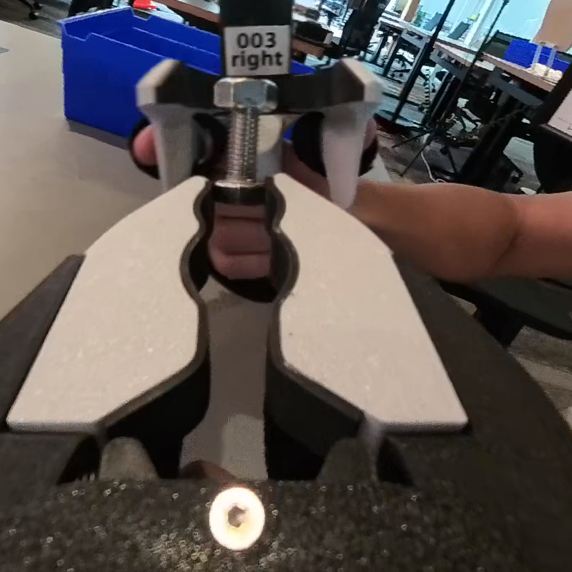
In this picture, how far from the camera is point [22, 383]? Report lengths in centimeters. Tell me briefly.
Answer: The depth is 6.8 centimeters.
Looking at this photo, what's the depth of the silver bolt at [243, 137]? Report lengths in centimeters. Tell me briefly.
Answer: Roughly 11.8 centimeters.
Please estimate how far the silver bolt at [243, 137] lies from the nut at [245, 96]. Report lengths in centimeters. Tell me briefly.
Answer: About 1.1 centimeters.
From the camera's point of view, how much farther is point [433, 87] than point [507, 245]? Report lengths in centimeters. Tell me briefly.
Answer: by 414.3 centimeters
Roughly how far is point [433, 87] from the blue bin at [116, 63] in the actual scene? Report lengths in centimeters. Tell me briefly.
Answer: Close to 494.8 centimeters.
